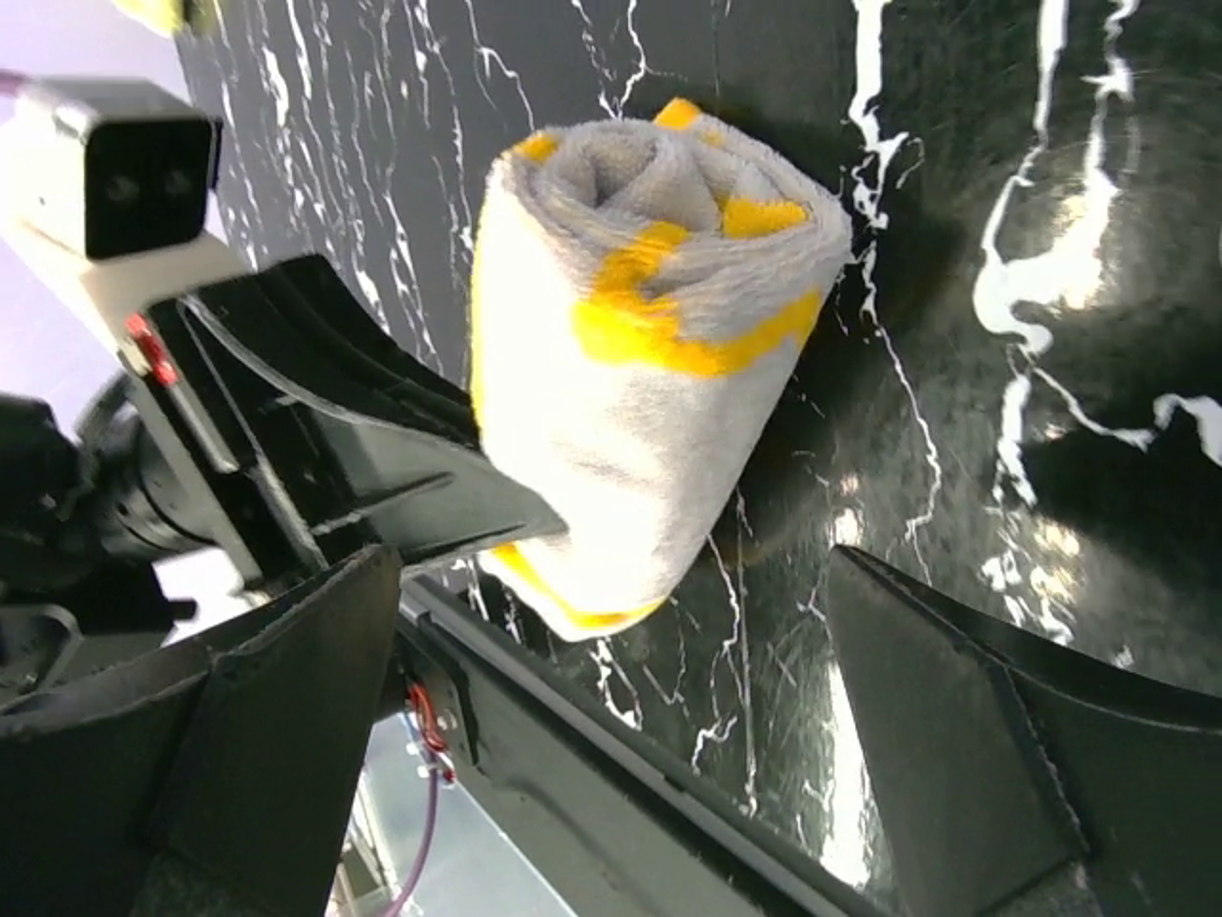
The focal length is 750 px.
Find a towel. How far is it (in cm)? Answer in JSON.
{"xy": [659, 258], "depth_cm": 14.2}
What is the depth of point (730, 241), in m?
0.15
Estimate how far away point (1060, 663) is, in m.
0.09
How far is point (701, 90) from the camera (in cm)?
18.5
